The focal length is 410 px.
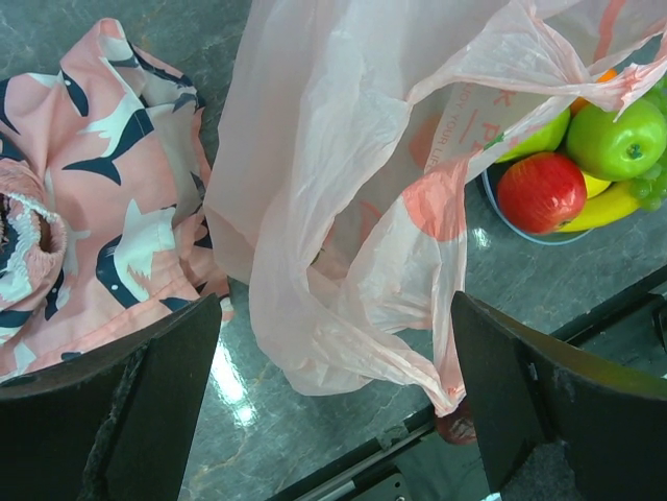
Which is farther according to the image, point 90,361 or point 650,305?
point 650,305

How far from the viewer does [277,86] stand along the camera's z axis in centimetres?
26.0

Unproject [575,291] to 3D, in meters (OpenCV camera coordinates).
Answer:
(0.297, 0.050, 0.511)

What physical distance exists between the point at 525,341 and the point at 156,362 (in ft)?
0.292

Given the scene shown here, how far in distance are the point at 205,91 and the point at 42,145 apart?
134 mm

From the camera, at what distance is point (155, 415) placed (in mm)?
99

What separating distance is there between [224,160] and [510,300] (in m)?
0.363

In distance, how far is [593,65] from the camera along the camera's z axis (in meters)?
0.268

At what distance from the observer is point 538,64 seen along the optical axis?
263mm

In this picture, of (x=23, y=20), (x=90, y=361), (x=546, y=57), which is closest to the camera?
(x=90, y=361)

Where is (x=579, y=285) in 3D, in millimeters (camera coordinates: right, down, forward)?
(303, 42, 513)

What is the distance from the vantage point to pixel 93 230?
31.0 centimetres

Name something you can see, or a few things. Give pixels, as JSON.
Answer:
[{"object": "crinkly translucent pink plastic bag", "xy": [354, 188]}]

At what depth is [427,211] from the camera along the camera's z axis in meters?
0.210

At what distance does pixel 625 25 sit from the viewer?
29.8 cm

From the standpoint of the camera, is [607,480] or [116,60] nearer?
[607,480]

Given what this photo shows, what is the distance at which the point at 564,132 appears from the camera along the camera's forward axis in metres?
0.396

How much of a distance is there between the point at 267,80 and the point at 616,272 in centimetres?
50.7
